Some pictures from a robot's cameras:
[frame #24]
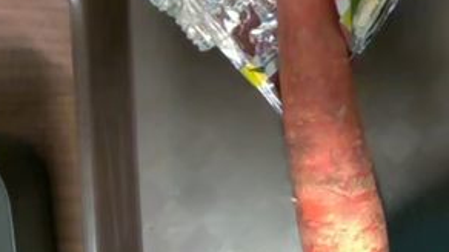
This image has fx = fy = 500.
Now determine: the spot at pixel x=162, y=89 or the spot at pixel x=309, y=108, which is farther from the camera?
spot at pixel x=162, y=89
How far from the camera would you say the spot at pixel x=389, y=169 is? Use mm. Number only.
171
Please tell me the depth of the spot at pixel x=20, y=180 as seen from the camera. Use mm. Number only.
157
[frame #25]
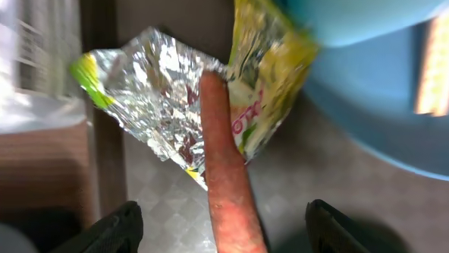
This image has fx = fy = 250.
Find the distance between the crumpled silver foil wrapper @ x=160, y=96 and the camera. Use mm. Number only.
141
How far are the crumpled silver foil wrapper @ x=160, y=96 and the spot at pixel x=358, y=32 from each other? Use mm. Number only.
108
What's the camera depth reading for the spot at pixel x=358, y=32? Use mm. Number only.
118
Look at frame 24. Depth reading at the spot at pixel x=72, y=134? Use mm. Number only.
178
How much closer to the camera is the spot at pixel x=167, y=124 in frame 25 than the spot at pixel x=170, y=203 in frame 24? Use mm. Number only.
34
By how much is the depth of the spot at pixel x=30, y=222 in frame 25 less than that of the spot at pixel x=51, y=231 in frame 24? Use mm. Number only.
55
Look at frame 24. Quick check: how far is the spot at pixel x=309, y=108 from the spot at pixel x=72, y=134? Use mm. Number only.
83
